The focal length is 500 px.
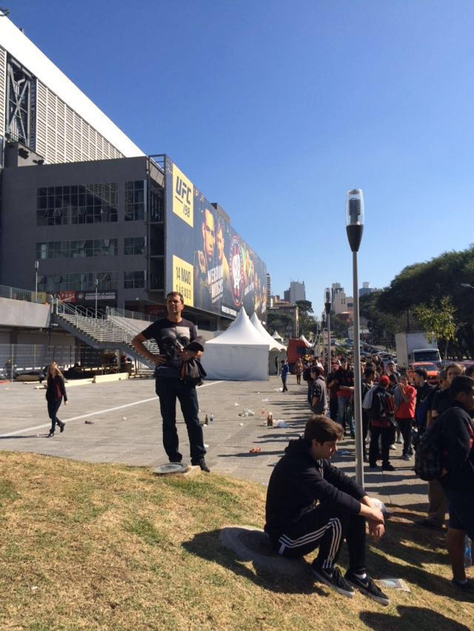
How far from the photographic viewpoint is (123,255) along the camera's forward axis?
4956cm

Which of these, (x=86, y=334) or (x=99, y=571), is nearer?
(x=99, y=571)

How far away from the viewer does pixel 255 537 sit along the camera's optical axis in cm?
383

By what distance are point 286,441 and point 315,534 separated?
288 inches

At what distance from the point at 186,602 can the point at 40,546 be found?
3.41ft

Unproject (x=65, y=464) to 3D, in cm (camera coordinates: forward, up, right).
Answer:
(522, -154, -178)

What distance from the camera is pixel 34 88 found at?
51.3m

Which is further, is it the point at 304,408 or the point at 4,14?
the point at 304,408

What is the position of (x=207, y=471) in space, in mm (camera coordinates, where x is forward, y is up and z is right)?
(5551, -1717, -324)

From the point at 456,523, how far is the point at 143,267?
4696cm

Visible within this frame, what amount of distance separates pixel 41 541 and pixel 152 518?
85 cm

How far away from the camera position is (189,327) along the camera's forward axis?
5531mm

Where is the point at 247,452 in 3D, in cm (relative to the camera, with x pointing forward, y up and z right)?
(938, -255, 20)

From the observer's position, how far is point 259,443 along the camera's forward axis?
10383 millimetres

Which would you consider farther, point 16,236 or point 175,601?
point 16,236

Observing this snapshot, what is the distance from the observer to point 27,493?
4070 millimetres

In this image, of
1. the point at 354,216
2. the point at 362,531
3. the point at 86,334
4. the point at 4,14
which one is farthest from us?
the point at 86,334

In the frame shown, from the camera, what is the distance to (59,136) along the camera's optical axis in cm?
5600

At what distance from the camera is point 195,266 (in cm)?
5612

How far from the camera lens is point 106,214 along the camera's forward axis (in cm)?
4994

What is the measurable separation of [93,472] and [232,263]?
230 feet

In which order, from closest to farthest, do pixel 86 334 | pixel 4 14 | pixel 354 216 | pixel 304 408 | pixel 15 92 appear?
pixel 354 216, pixel 4 14, pixel 304 408, pixel 86 334, pixel 15 92

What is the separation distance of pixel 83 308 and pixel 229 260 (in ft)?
110
